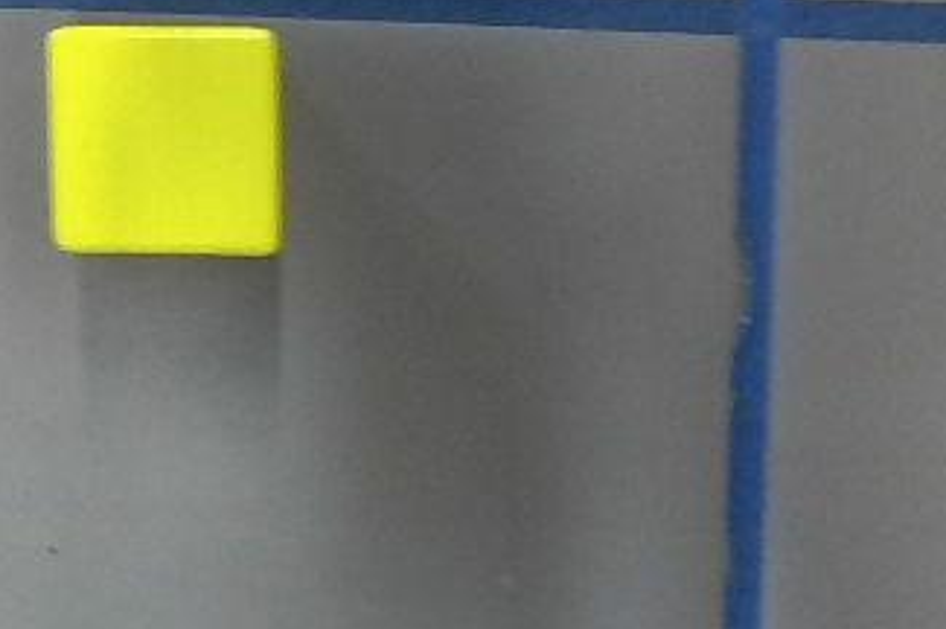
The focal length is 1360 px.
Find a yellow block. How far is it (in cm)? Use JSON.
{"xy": [161, 109], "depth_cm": 29.5}
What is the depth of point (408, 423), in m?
0.35
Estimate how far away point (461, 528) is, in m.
0.35
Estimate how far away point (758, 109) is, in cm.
34.6
